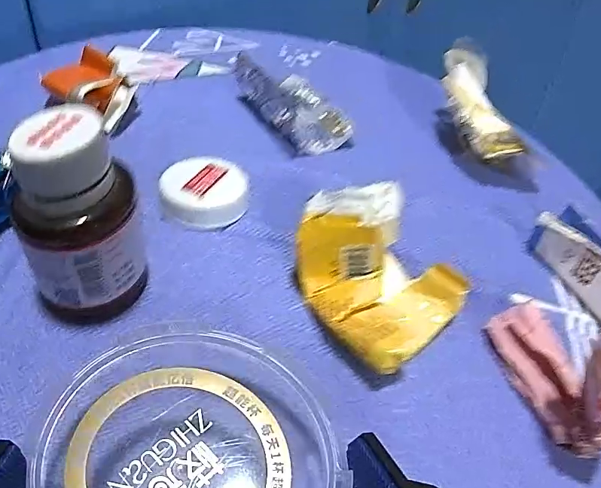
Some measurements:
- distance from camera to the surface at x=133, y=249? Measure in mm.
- Estimated at 150 millimeters.
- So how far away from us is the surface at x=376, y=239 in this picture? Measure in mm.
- It's roughly 164 millimeters from the lens.
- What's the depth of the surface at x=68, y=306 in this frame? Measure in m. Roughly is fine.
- Maybe 0.15 meters.
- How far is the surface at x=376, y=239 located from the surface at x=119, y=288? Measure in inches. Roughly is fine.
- Close to 4 inches.
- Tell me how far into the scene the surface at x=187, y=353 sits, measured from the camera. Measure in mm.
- Close to 124 millimeters.
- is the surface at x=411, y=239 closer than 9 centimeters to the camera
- No
